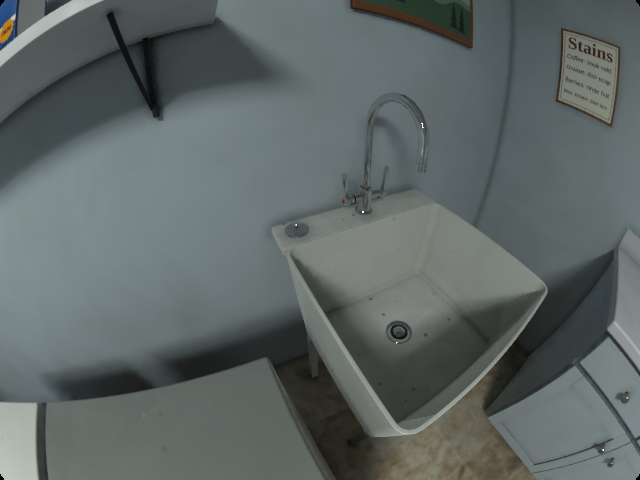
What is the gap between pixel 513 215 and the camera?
1013 mm

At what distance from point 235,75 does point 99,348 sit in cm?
105.3

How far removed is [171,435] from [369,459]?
95.7cm

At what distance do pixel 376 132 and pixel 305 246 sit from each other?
1.286 feet

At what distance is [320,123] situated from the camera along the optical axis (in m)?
0.558

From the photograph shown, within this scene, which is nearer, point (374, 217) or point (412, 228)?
point (374, 217)

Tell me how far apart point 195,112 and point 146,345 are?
0.836m

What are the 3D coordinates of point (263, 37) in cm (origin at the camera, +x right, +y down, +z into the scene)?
(-12.2, -43.7, 37.5)

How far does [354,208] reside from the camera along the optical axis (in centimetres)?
73.3

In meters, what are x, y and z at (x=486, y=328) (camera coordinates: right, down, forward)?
(0.572, 0.304, 0.643)

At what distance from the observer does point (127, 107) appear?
328 millimetres

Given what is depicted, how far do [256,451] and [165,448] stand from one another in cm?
15.7

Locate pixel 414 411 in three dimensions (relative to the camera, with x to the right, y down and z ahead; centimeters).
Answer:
(25.9, 47.0, 50.1)

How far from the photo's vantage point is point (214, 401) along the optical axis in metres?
0.301

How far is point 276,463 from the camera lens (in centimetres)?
22.9

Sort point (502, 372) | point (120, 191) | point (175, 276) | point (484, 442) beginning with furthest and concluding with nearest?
point (502, 372) > point (484, 442) > point (175, 276) > point (120, 191)

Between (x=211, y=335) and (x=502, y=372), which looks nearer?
(x=211, y=335)

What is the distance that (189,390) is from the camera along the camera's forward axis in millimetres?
310

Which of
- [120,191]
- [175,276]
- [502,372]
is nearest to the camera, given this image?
[120,191]

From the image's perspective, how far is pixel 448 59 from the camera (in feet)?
1.889

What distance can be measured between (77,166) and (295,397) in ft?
4.103

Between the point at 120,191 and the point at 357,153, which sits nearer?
the point at 120,191

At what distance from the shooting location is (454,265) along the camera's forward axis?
0.747 metres
